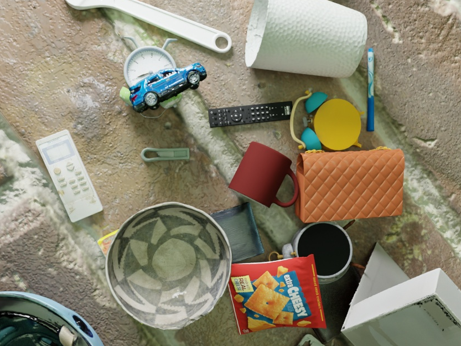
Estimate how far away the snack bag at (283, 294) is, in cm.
80.5
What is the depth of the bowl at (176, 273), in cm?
75.6
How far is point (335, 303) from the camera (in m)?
0.835
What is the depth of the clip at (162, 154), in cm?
79.8
